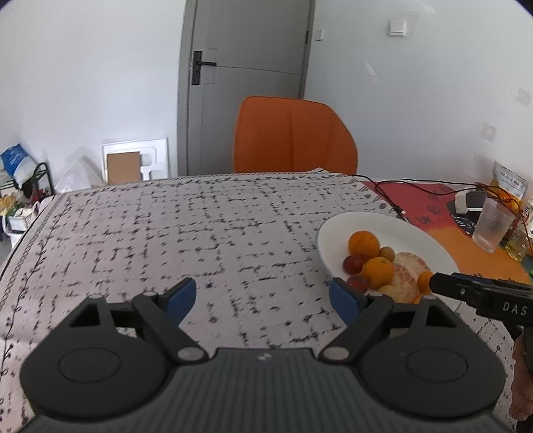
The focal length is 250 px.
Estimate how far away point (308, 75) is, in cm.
153.2
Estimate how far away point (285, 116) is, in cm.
78.7
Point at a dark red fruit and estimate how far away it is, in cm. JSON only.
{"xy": [352, 265], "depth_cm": 28.0}
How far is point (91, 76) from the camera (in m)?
1.077
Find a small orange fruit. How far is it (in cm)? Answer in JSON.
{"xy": [378, 269], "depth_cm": 25.6}
